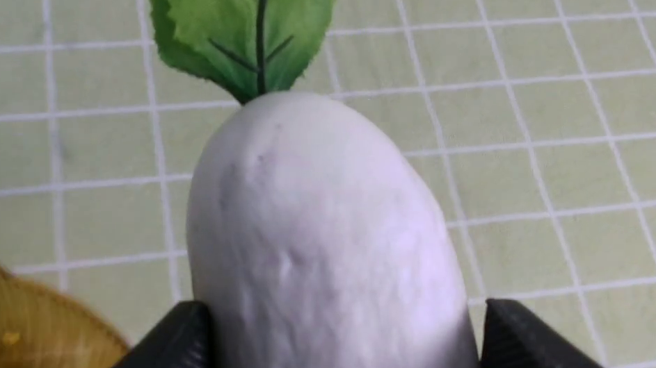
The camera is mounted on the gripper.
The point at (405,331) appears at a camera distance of 3.7 in.
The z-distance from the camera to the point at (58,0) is 13.1 in.
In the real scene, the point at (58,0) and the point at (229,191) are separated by 11.1 in, point to point.
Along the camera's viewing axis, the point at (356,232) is 3.8 in out.
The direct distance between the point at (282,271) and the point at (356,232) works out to 0.5 in.
